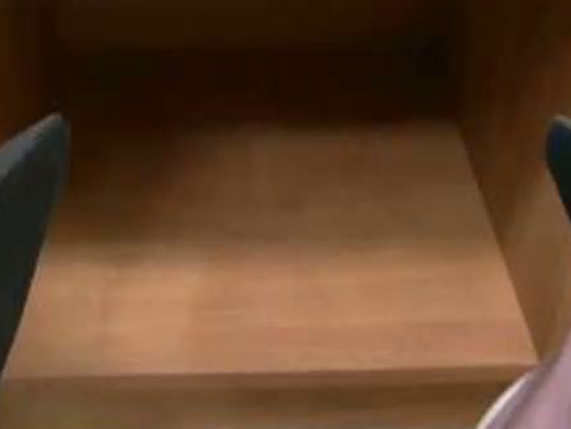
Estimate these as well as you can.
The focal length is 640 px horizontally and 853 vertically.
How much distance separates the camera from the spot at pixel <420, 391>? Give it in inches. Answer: 17.4 in.
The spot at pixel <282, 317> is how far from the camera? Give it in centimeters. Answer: 43.8 cm.
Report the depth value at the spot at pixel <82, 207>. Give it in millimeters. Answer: 487 mm.
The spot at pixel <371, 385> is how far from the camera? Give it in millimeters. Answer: 424 mm.
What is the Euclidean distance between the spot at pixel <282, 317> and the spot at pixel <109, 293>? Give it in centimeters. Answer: 12.1 cm.
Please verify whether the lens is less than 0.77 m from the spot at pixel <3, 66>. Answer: Yes.
